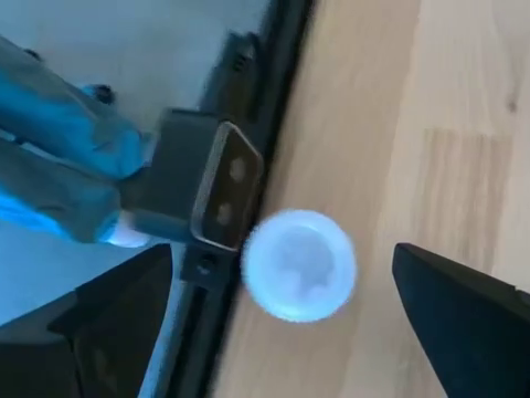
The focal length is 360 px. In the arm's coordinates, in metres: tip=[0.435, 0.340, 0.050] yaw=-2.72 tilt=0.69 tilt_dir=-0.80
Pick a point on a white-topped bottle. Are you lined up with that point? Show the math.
White-topped bottle: pixel (299, 265)
Where the gripper would land if lowered straight down: (291, 255)
Gap right in the picture ≈ 0.004 m
Gap up in the picture ≈ -0.004 m
Picture right, in the arm's axes = (cos(yaw), sin(yaw)) = (cos(-2.72), sin(-2.72)) = (-0.912, -0.409)
Picture up, in the arm's axes = (-sin(yaw), cos(yaw)) = (0.409, -0.912)
Move = gap right * picture right + gap up * picture up = 0.004 * (-0.912, -0.409) + (-0.004) * (0.409, -0.912) = (-0.005, 0.002) m
New position = tip + move = (0.435, 0.340) + (-0.005, 0.002) = (0.430, 0.342) m
Length of the move = sqrt((-0.005)^2 + 0.002^2) = 0.005 m
Lined up (within 0.02 m)? 0.005 < 0.02, so yes
